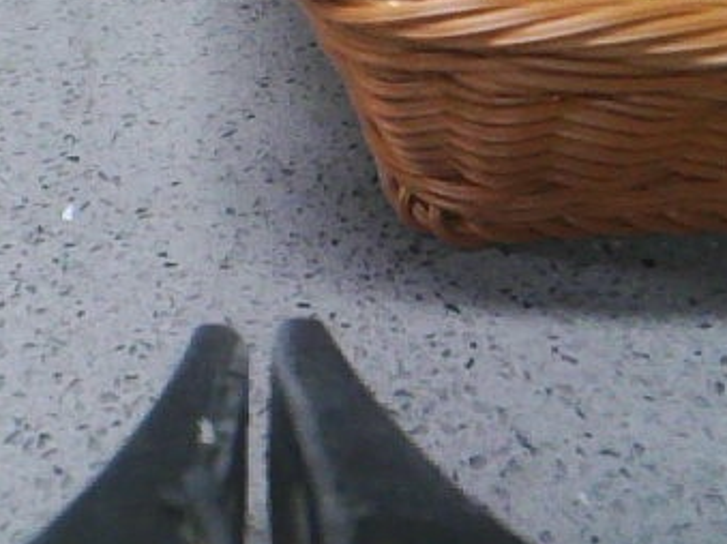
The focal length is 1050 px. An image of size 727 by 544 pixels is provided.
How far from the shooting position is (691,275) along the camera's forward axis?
0.697ft

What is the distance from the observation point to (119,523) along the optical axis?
0.238 ft

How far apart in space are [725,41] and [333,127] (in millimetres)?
104

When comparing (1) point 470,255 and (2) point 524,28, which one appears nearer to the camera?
(2) point 524,28

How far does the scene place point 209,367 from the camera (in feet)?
0.33

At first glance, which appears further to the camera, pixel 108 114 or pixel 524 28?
pixel 108 114

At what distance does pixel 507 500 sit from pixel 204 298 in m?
0.06

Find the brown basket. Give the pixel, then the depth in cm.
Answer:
(577, 82), 16.4 cm

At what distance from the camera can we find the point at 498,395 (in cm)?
18.4

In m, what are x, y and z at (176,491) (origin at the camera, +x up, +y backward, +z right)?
(-0.016, -0.078, -0.013)

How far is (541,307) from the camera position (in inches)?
7.92

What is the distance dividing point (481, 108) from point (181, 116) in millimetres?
88

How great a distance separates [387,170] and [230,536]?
13.3 centimetres

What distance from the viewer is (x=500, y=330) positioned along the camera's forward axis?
0.641 ft

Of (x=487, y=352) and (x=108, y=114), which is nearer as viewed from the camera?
(x=487, y=352)

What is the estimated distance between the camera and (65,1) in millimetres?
271

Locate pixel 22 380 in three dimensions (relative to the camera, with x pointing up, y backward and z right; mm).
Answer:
(-18, -174, -56)

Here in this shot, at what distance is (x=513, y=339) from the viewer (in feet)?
0.64
